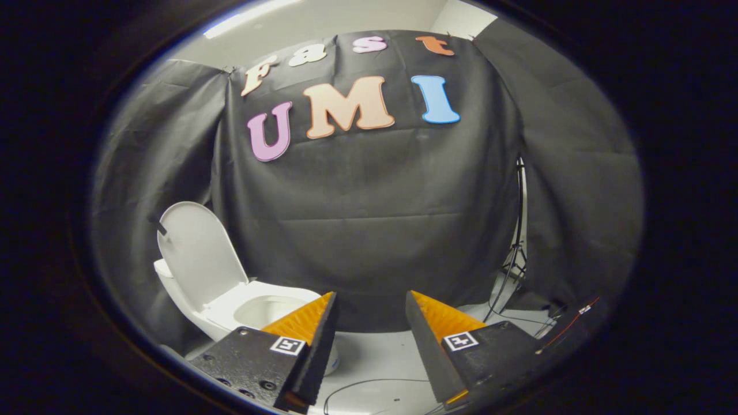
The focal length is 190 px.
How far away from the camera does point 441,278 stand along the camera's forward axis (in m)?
0.74

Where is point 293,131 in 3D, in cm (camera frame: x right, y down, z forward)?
(-35.7, -40.3, 68.9)

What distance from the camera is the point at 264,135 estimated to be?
2.314 ft

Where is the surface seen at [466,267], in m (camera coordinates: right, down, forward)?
(0.423, 0.293, 0.745)

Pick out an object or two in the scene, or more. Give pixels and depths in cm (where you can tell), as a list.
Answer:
- small square black-and-white marker (287, 344)
- black cloth wall (369, 231): 70.7 cm
- white ceramic toilet (231, 312)
- thin black tripod stand (516, 245): 75.7 cm
- pale white floor (380, 351)
- open bowl (268, 309): 57.9 cm

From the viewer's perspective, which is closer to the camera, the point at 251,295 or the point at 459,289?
the point at 251,295

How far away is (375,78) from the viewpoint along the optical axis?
0.64 m

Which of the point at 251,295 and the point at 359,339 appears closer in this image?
the point at 251,295

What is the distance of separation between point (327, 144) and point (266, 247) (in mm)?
606

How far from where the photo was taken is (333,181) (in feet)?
2.29

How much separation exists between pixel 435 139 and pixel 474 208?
0.36 metres

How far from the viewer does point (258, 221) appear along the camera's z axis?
0.76m

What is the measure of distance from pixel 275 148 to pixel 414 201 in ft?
2.15

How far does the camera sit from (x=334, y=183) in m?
0.70

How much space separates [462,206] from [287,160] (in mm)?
752

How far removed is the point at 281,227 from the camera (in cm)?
74.1

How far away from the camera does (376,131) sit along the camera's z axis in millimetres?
669
